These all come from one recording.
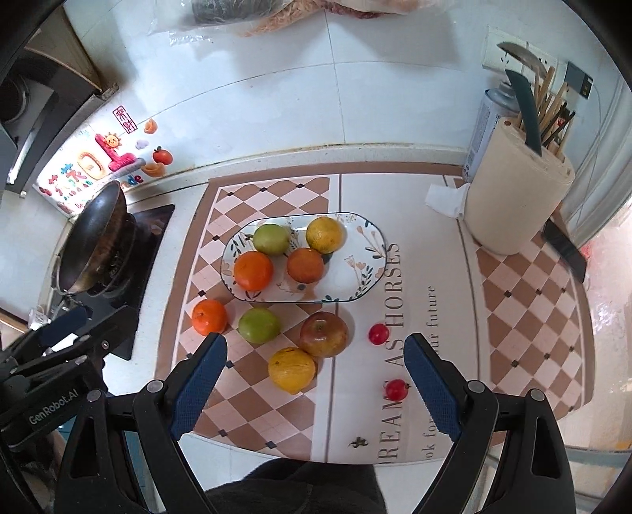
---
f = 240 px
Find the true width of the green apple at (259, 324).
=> around 5.5 centimetres
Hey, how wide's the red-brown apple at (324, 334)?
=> around 6.3 centimetres
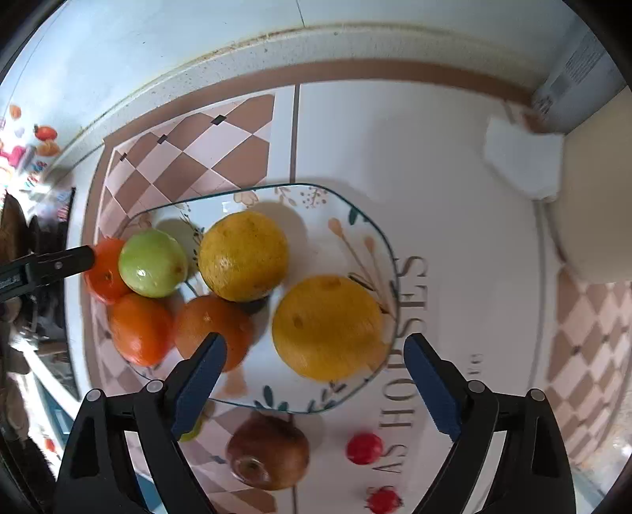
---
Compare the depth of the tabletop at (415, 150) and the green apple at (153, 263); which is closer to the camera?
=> the green apple
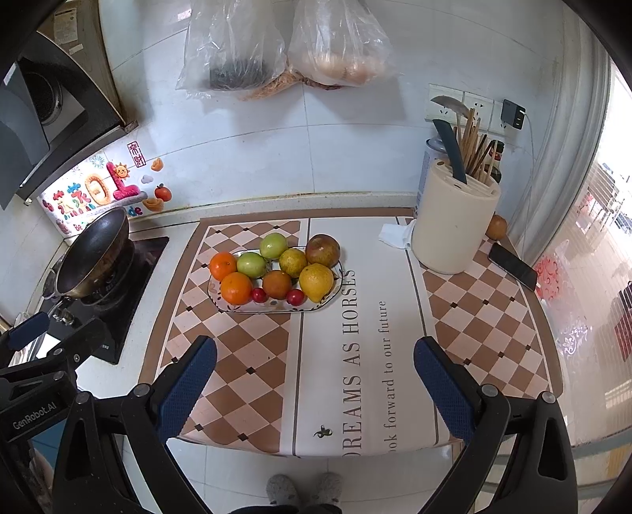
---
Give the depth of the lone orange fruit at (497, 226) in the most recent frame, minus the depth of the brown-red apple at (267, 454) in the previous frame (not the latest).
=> 36.4 centimetres
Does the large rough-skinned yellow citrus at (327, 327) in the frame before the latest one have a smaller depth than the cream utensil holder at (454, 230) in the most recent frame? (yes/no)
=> yes
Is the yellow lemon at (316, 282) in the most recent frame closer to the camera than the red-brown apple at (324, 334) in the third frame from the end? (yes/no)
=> no
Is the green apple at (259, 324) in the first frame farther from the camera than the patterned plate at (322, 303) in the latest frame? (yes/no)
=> no
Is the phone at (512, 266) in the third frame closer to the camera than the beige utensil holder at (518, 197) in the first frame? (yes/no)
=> no
